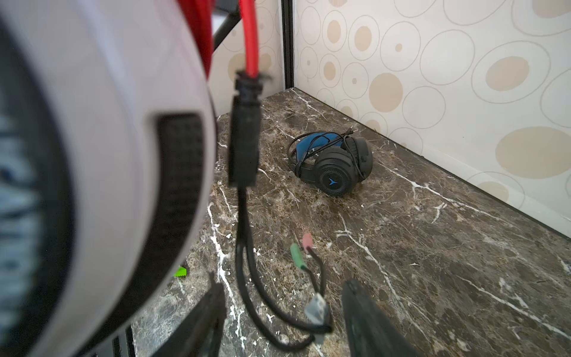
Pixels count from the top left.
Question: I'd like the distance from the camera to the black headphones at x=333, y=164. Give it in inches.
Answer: approximately 16.1 inches

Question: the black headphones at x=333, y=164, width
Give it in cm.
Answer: approximately 21.0 centimeters

